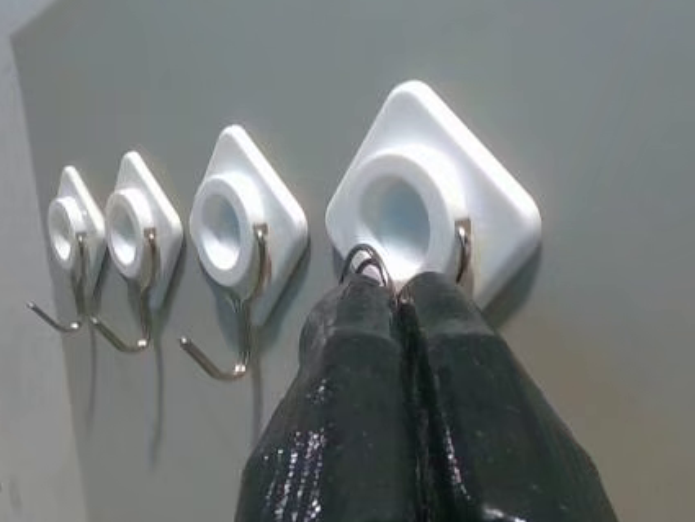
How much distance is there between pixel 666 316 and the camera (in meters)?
0.095

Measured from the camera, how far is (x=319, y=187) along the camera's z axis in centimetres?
14.9

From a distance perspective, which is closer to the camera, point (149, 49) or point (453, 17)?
point (453, 17)

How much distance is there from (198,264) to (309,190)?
0.061m

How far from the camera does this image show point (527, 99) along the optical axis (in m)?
0.106

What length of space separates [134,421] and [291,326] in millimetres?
120

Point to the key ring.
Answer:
[362, 264]

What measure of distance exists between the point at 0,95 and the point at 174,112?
179 millimetres

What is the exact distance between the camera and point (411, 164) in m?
0.120

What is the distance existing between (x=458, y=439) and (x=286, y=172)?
10.5cm

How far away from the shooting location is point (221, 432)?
201 millimetres

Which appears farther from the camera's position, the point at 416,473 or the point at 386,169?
the point at 386,169

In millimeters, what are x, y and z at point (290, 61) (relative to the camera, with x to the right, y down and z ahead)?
(-13, -45, 150)

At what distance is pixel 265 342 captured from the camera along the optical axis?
0.578 feet

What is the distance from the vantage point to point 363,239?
0.135 m

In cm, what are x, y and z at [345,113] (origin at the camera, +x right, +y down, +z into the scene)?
(0.0, -3.1, 13.9)

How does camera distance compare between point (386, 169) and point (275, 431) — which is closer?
point (275, 431)

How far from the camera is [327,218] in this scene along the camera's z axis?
144 millimetres
